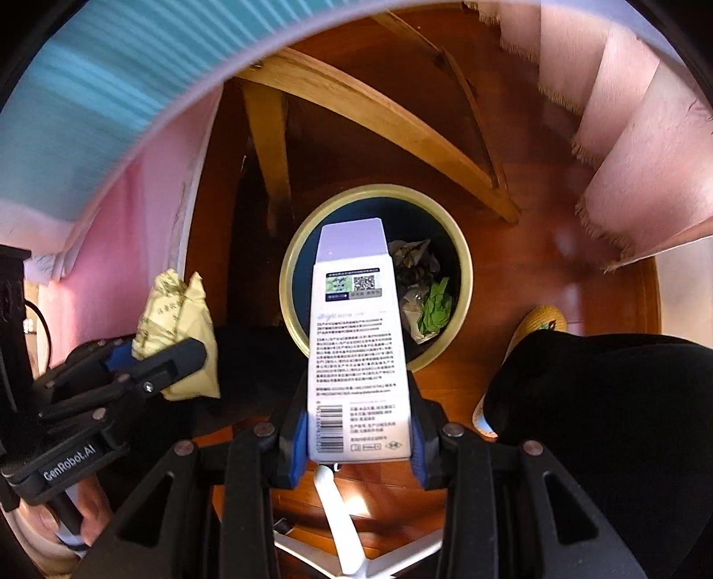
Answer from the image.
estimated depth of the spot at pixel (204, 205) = 17.6 inches
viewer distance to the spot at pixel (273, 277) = 26.0 inches
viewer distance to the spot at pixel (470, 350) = 19.4 inches
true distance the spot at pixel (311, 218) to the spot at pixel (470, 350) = 14.8 inches
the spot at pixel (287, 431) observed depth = 2.9 inches
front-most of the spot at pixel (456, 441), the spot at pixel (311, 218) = The spot at pixel (456, 441)
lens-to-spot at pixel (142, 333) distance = 4.8 inches
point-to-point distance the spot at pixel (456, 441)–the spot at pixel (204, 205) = 21.9 inches
